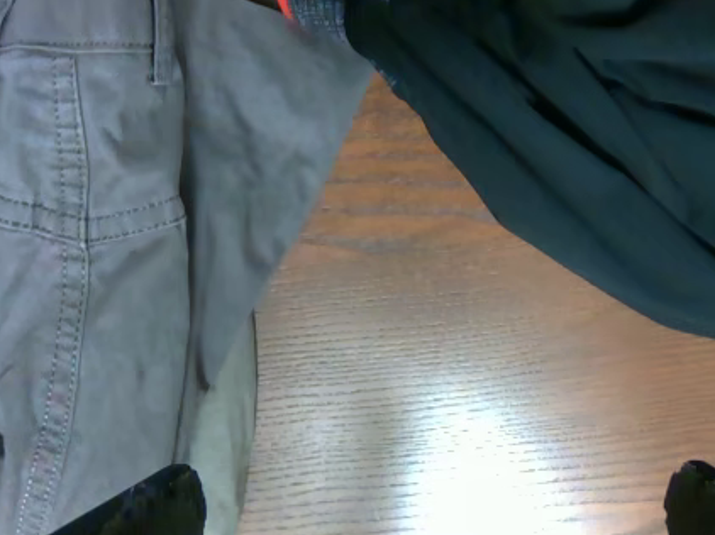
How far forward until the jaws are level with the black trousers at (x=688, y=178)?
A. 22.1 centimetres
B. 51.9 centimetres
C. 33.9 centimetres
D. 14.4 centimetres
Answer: A
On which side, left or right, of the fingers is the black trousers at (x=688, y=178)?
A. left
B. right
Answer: B
